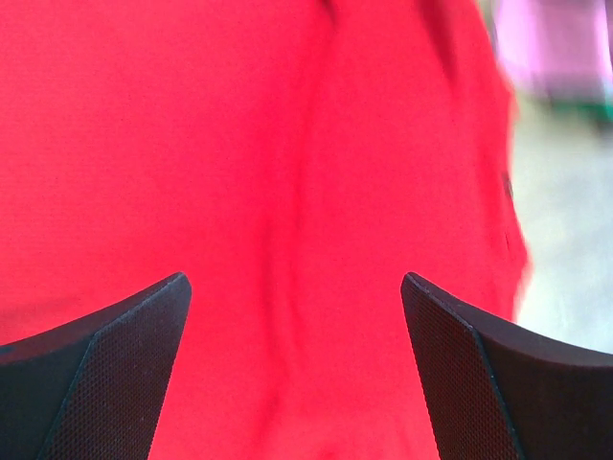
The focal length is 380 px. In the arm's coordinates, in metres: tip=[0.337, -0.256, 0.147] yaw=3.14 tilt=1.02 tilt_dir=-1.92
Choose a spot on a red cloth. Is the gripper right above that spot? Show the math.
Red cloth: at (297, 153)
Going straight down, the gripper lands at: (213, 270)
Offset right in the picture: about 0.063 m
Offset up in the picture: about 0.088 m
Picture right, in the arm's axes = (cos(yaw), sin(yaw)) = (cos(3.14), sin(3.14)) = (-1.000, 0.002)
Picture up, in the arm's axes = (-sin(yaw), cos(yaw)) = (-0.002, -1.000)
Move = offset right * picture right + offset up * picture up = 0.063 * (-1.000, 0.002) + 0.088 * (-0.002, -1.000) = (-0.063, -0.088) m
New position = tip + move = (0.337, -0.256) + (-0.063, -0.088) = (0.274, -0.344) m
Distance to move = sqrt((-0.063)^2 + (-0.088)^2) = 0.108 m
Lined up (within 0.02 m)? 0.108 >= 0.02, so no
